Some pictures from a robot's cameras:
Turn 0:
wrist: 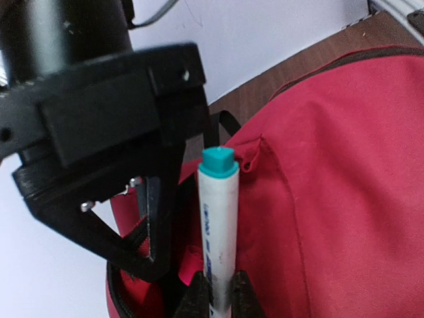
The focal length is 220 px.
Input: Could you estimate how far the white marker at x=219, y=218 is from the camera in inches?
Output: 3.1 inches
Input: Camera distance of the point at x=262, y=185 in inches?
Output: 6.1 inches
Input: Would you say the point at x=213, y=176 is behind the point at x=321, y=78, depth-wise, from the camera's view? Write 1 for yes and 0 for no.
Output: 0
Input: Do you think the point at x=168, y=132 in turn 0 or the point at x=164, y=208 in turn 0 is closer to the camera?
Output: The point at x=168, y=132 in turn 0
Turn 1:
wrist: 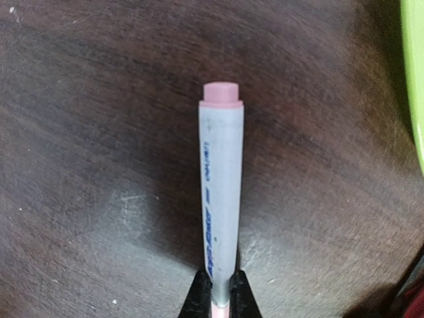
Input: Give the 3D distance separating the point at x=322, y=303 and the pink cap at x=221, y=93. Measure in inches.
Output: 5.3 inches
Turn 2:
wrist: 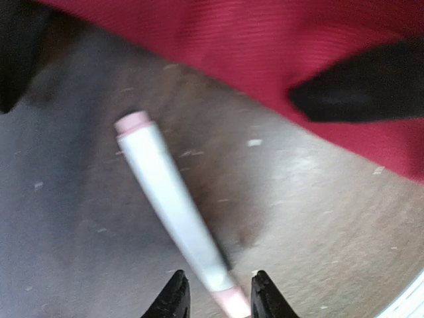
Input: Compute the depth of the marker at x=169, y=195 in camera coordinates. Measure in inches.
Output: 3.7 inches
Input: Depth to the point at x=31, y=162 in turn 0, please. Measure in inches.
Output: 2.0 inches
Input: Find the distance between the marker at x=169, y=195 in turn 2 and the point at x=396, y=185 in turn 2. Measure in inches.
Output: 4.8 inches
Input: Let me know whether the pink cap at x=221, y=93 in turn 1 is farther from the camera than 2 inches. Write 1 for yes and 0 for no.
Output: 1
